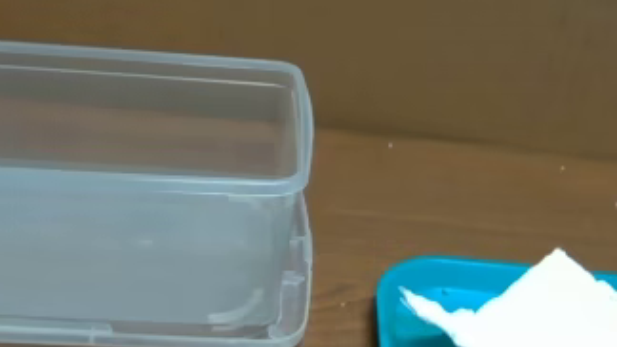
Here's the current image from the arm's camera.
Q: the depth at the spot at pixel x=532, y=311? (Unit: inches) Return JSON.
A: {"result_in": 14.5}
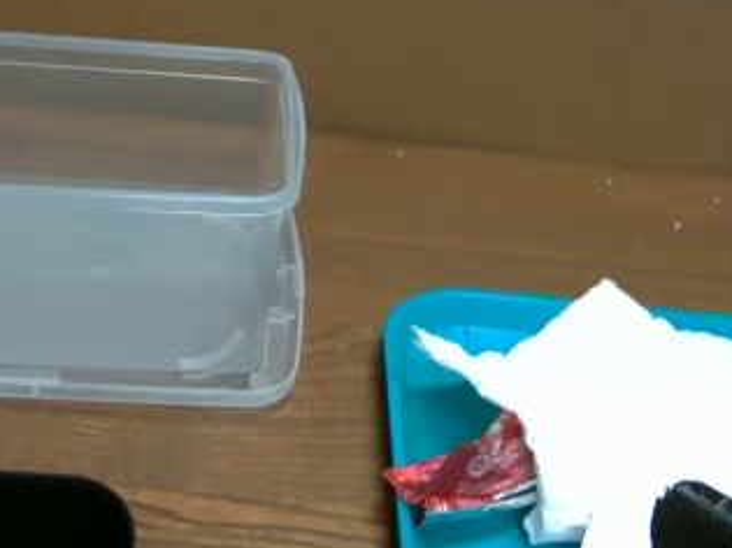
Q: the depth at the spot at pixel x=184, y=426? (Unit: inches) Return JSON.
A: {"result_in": 12.8}
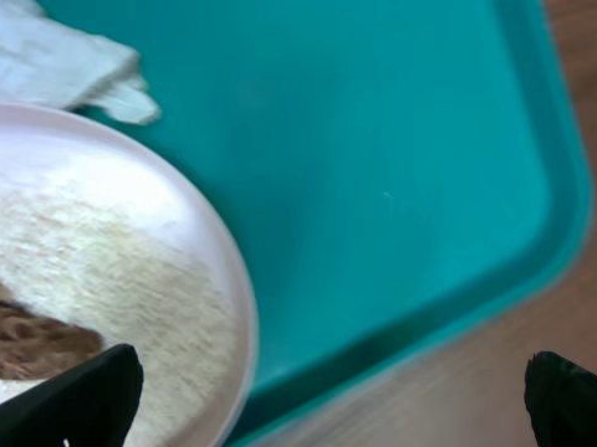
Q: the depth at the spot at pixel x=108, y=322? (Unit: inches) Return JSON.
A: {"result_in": 7.3}
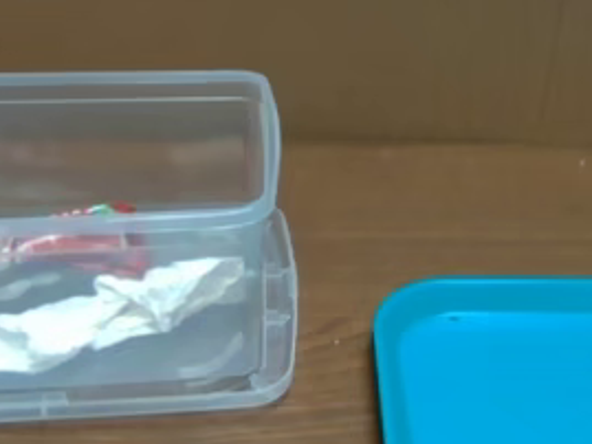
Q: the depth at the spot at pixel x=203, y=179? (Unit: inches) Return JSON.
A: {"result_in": 18.4}
